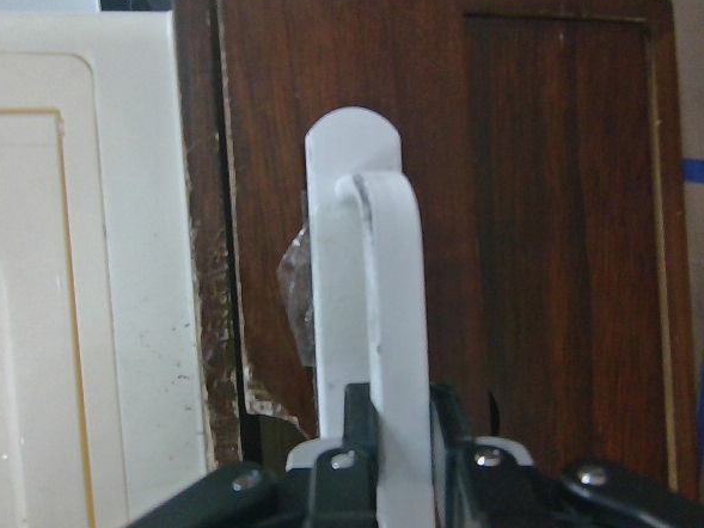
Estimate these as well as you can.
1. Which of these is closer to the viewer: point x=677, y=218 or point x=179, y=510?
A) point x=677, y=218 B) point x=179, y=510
B)
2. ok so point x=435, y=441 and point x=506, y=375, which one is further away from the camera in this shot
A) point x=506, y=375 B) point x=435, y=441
A)
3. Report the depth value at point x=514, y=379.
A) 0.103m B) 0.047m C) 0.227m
C)
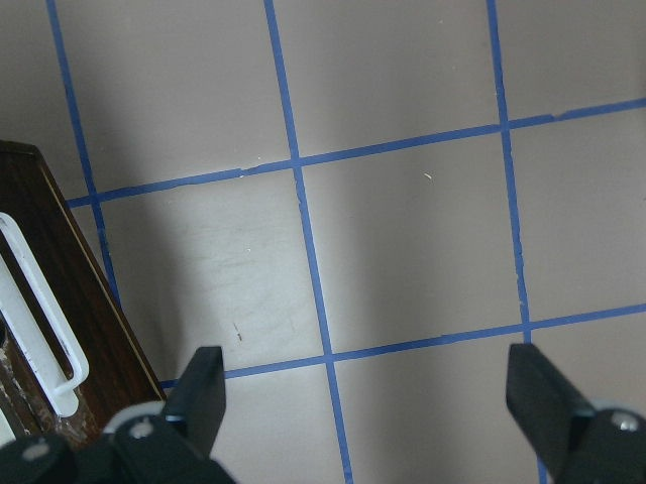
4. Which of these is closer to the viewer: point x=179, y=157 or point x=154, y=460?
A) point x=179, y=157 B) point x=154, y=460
B)
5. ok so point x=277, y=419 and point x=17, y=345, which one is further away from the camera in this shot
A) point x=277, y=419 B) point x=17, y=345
A)
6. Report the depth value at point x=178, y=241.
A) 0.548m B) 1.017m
A)
